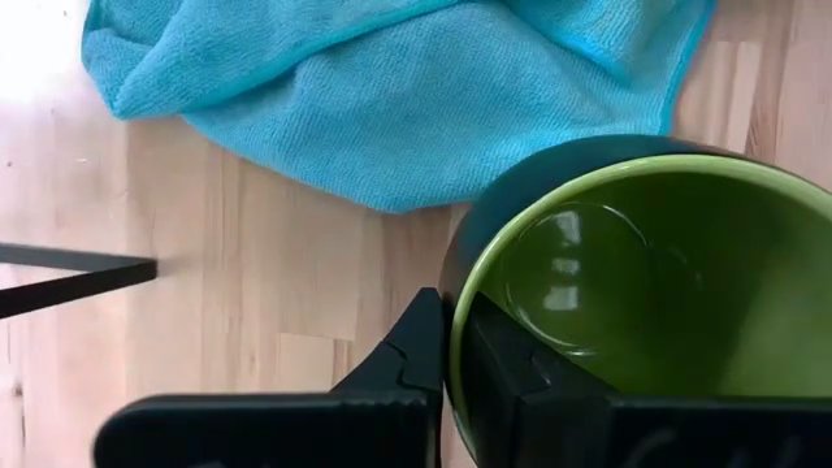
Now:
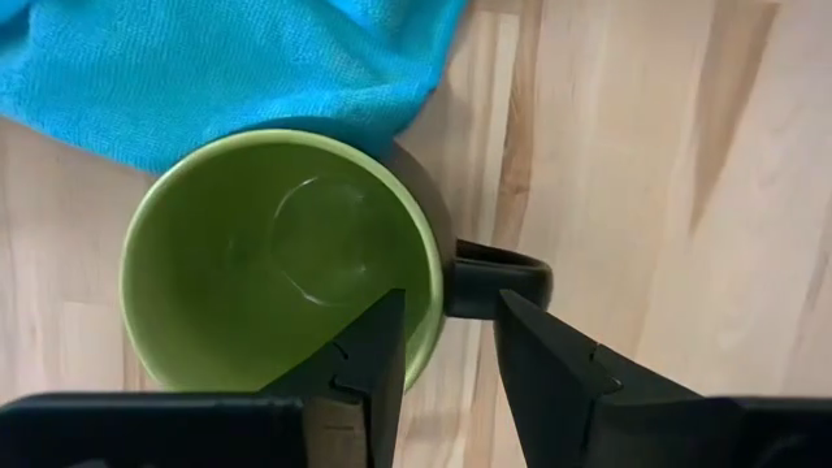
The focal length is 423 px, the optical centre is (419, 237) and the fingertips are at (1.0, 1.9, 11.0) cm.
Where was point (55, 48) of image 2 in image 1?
[318, 100]
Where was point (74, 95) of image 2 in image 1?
[326, 140]
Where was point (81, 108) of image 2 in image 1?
[330, 152]
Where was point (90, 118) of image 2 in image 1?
[337, 162]
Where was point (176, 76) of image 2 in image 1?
[418, 119]
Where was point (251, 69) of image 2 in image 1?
[488, 110]
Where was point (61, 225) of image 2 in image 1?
[285, 261]
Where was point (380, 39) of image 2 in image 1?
[616, 75]
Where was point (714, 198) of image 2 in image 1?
out of view
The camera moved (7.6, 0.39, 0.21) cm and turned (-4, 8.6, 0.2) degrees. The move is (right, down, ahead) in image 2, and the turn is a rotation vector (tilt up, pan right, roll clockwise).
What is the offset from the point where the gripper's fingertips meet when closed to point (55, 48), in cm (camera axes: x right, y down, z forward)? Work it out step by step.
Same point in image 1: (318, 100)
Lens distortion: small
With the camera's turn undone = (318, 100) rotated by (4, -8.6, -0.2) degrees = (244, 59)
Disparity in x = 244 − 55 = 189 px
Pixels from centre = 244 − 419 = -175 px
Depth = (focal length × move right − pixels from centre × move ahead) / disparity = (423 × 7.6 − (-175) × 0.21) / 189 = (3214.8 − (-36.75)) / 189 = 3251.55 / 189 = 17.2 cm
Right of the camera ≈ -15.0 cm
Down from the camera ≈ -7.8 cm
From the fingertips = (right, down, depth) − fingertips = (-15.0, -7.8, 17.2) − (1.0, 1.9, 11.0) = (-16.0, -9.7, 6.2) cm
Between the fingers? no
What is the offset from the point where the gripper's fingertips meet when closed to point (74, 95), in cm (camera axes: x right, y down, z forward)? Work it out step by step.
Same point in image 1: (326, 140)
Lens distortion: small
With the camera's turn undone = (326, 140) rotated by (4, -8.6, -0.2) degrees = (254, 103)
Disparity in x = 254 − 74 = 180 px
Pixels from centre = 254 − 419 = -165 px
Depth = (focal length × move right − pixels from centre × move ahead) / disparity = (423 × 7.6 − (-165) × 0.21) / 180 = (3214.8 − (-34.65)) / 180 = 3249.45 / 180 = 18.1 cm
Right of the camera ≈ -15.0 cm
Down from the camera ≈ -6.1 cm
From the fingertips = (right, down, depth) − fingertips = (-15.0, -6.1, 18.1) − (1.0, 1.9, 11.0) = (-16.0, -8.0, 7.1) cm
Between the fingers? no
